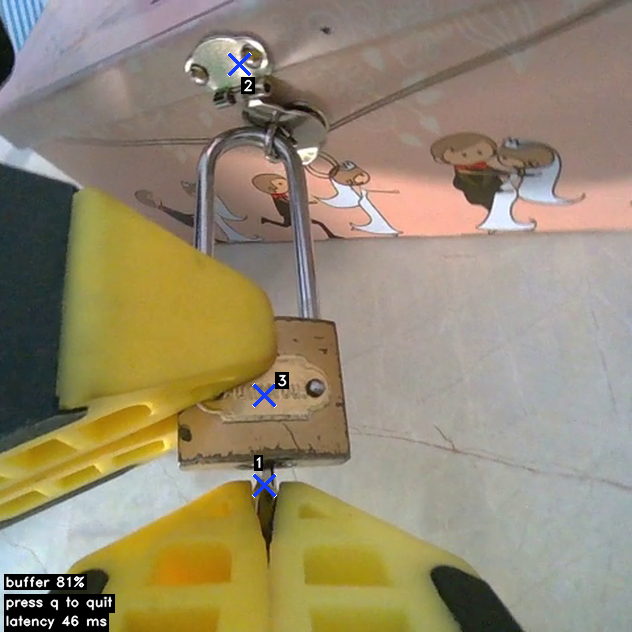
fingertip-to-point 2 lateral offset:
Left: 6 mm
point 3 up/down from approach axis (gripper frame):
Up: 22 mm
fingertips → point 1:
8 mm
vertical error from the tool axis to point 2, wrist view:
Up: 73 mm
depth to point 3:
88 mm
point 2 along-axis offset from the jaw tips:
56 mm
